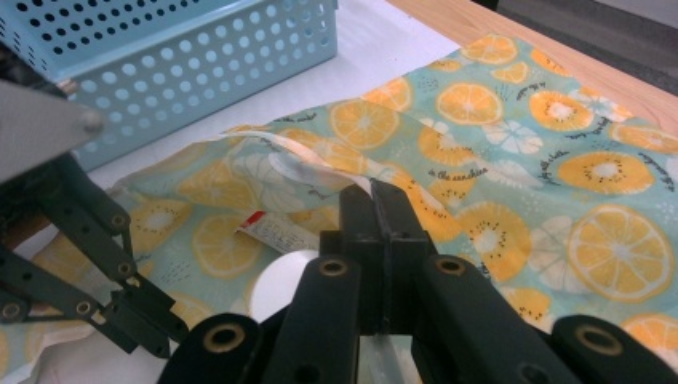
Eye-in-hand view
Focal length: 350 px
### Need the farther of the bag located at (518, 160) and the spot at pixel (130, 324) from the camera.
The farther one is the bag located at (518, 160).

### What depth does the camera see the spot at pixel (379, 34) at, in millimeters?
I'd estimate 366 millimeters.

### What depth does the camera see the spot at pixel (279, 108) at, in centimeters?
Approximately 31.6 centimeters.

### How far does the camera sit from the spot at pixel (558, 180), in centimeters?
That's 21.8 centimeters.

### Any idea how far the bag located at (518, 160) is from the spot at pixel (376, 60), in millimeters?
~173 millimeters

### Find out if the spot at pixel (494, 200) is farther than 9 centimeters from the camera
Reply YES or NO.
YES.

